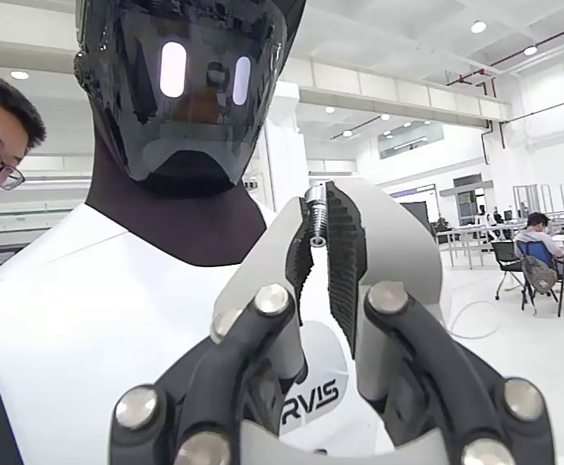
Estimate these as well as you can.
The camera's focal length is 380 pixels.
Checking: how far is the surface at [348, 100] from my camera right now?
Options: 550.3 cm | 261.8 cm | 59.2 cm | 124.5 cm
550.3 cm
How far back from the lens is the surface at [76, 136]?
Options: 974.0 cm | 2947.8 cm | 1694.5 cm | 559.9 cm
559.9 cm
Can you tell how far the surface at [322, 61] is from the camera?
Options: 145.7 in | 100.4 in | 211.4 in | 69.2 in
211.4 in
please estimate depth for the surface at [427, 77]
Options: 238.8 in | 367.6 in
238.8 in
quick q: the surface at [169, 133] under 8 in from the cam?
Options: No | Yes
No
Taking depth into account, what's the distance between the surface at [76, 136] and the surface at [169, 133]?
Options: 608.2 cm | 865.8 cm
608.2 cm
